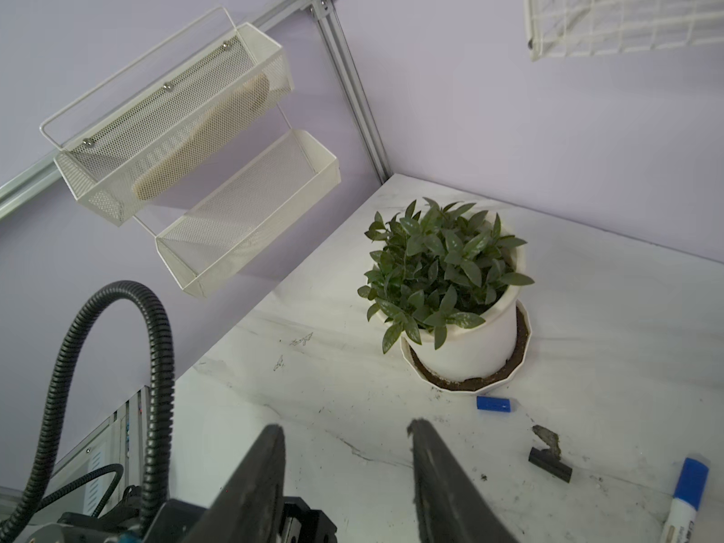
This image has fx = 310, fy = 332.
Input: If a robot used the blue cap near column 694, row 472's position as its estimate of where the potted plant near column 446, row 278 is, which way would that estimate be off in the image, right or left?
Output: Right.
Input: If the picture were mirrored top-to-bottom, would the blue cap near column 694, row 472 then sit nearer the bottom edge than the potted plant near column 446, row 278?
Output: No.
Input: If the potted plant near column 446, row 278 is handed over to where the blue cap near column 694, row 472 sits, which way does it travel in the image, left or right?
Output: Right.
